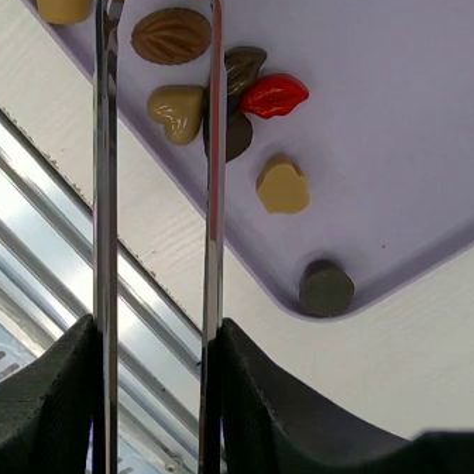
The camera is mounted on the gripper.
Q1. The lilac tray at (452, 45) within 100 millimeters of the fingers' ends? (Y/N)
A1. N.

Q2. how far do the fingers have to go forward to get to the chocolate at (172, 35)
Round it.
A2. 0.14 meters.

